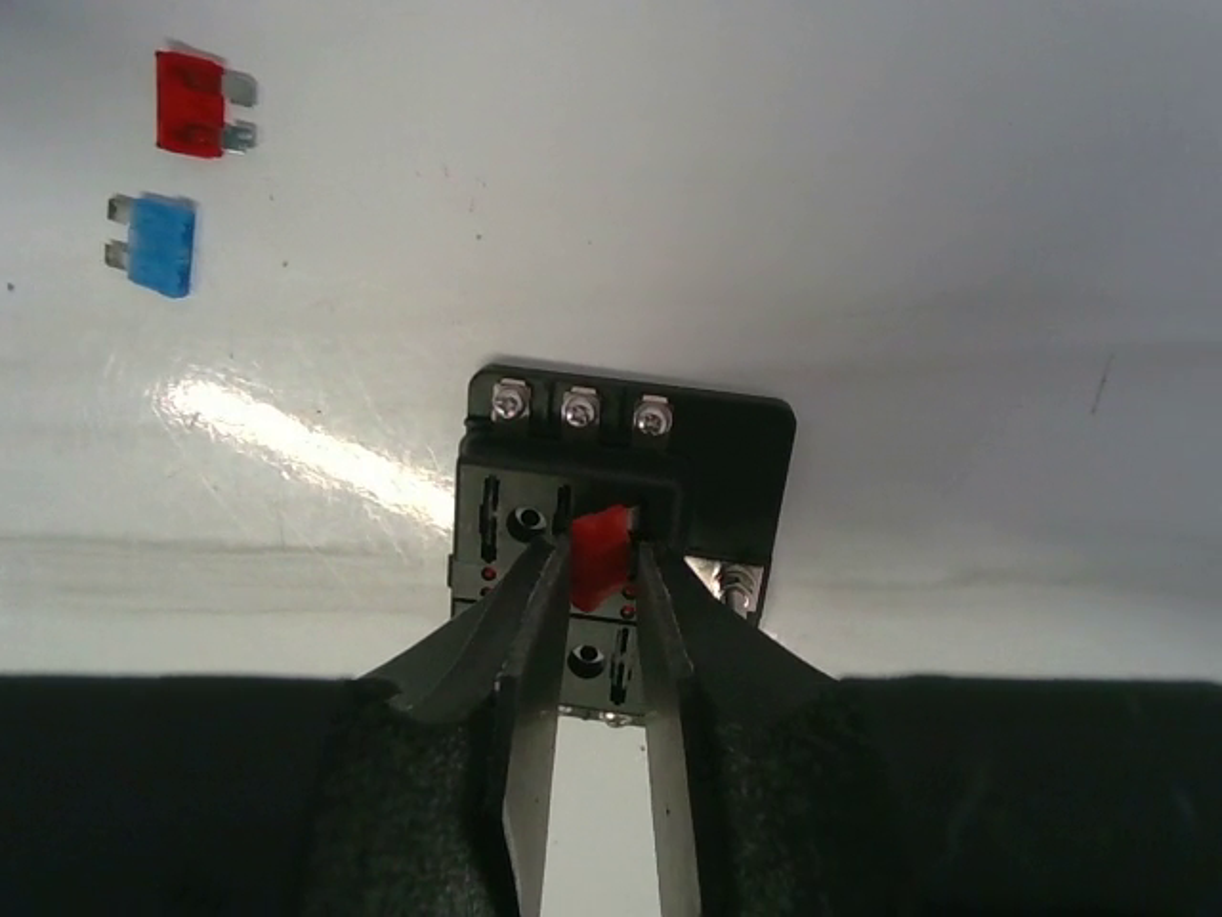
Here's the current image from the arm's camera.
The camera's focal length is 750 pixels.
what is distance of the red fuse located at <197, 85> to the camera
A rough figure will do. Estimated at 6 inches.
